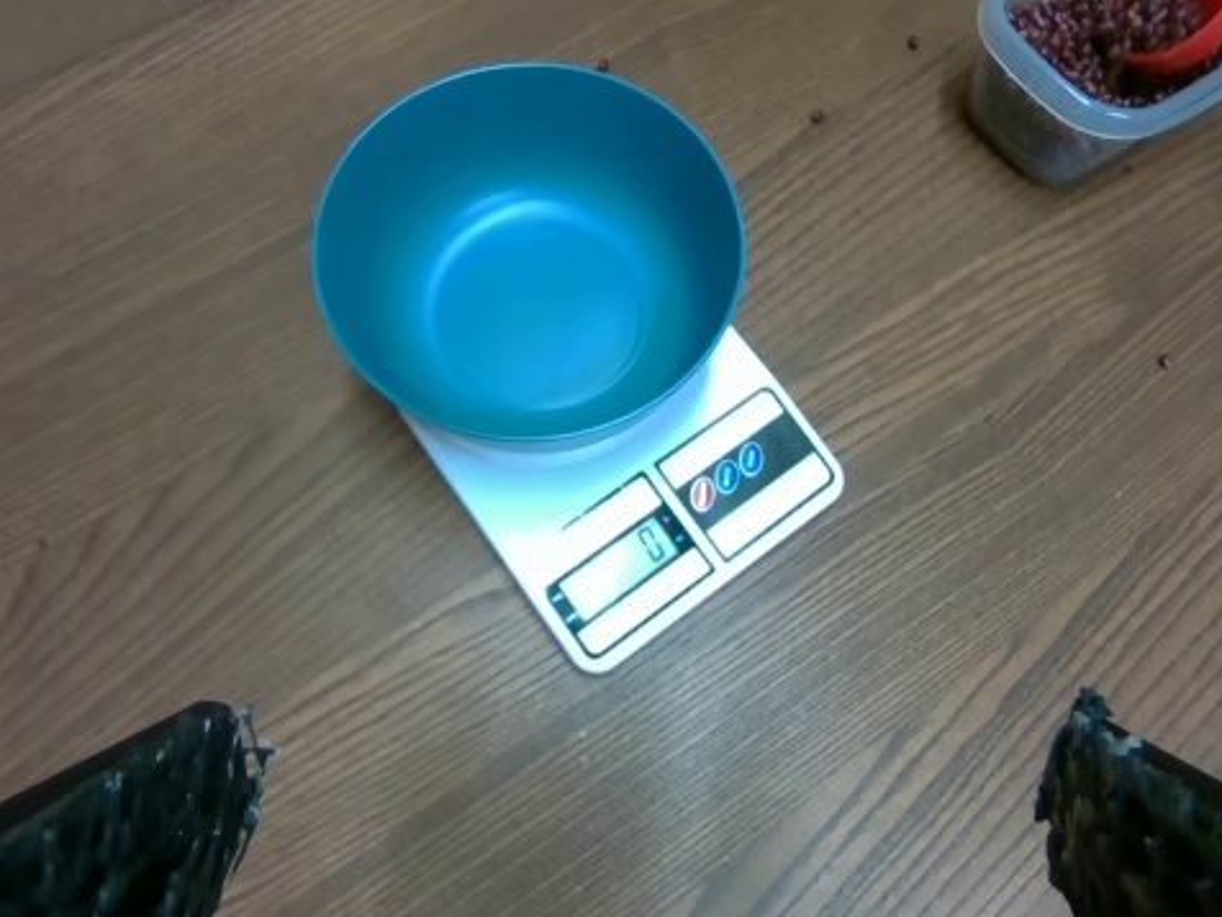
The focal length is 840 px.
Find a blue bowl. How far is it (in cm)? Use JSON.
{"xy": [532, 227], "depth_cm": 39.4}
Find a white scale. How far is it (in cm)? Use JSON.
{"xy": [630, 520], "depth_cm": 37.5}
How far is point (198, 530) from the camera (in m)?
0.381
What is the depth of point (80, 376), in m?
0.401
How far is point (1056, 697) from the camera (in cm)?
38.2
